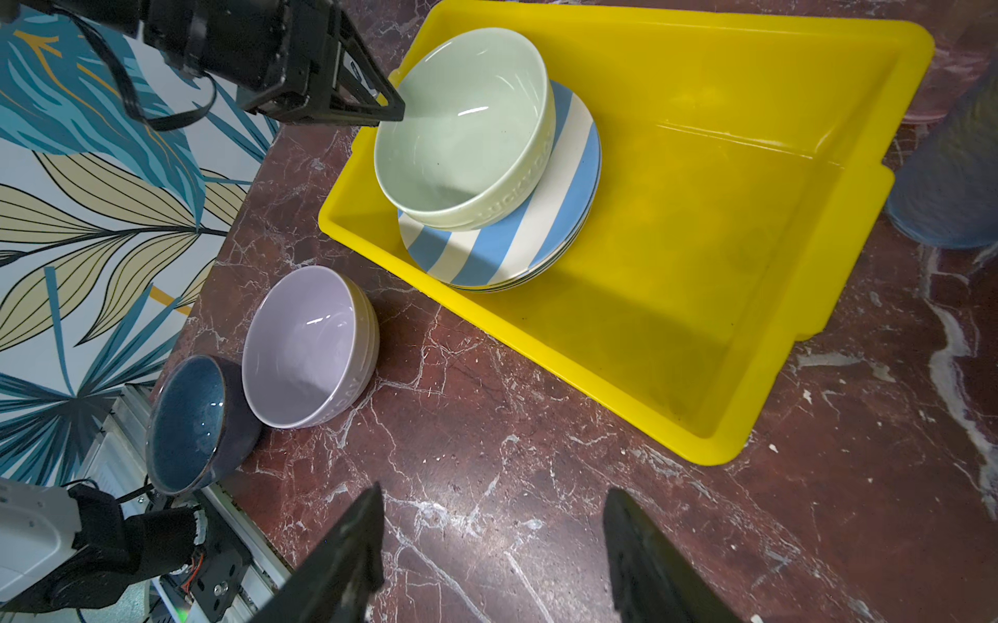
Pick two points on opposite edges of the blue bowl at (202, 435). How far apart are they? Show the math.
Real size ≈ 14.4 cm
Edge pixels: (174, 370), (216, 481)
Apparent size = √((216 − 174)² + (481 − 370)²) = 119 px
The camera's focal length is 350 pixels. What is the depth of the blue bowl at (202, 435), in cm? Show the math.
Depth = focal length × real size / apparent size = 350 × 14.4 / 119 = 42.4 cm
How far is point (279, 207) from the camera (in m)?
0.537
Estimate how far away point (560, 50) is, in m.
0.305
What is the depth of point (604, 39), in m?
0.273
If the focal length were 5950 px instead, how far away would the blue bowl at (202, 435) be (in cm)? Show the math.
Depth = focal length × real size / apparent size = 5950 × 14.4 / 119 = 720.0 cm
